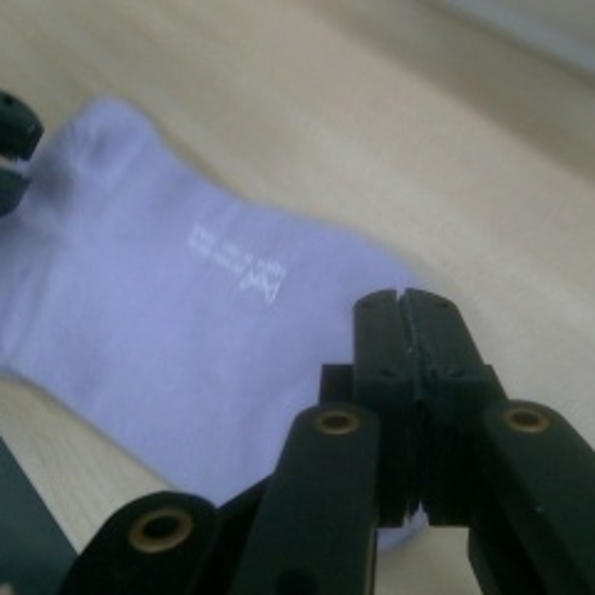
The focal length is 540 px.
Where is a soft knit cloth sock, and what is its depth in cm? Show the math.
Position in the image: (157, 293)
Opposite edges: (93, 423), (225, 193)
Size in pixels = √((225 − 93)² + (423 − 193)²) = 265 px
Actual size ≈ 8.2 cm
Distance = focal length × actual size / size in pixels = 540 × 8.2 / 265 = 16.7 cm
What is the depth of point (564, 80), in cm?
16.7
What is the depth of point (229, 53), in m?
0.197
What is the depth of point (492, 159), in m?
0.163
